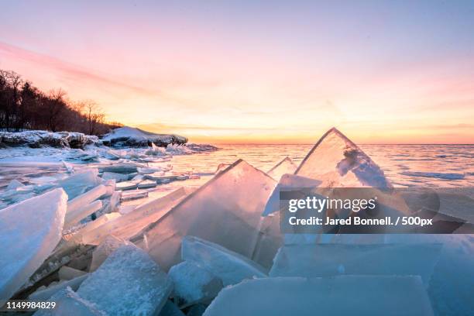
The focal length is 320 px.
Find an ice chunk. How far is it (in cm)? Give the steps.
Position in the image: (356, 259)
Opposite edges: (274, 261), (437, 259)
Size in pixels = √((437 − 274)² + (261 − 259)²) = 163 px
Actual size ≈ 56.4 cm
Depth = focal length × actual size ÷ size in pixels = 320 × 56.4 ÷ 163 = 110.7 cm
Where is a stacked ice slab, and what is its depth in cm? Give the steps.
Position in the image: (214, 214)
Opposite edges: (149, 250), (274, 182)
Size in pixels = √((274 − 149)² + (250 − 182)²) = 142 px
Actual size ≈ 71.1 cm
Depth = focal length × actual size ÷ size in pixels = 320 × 71.1 ÷ 142 = 160.2 cm
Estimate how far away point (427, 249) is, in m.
1.123
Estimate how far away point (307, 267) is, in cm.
111.4
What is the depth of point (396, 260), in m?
1.102
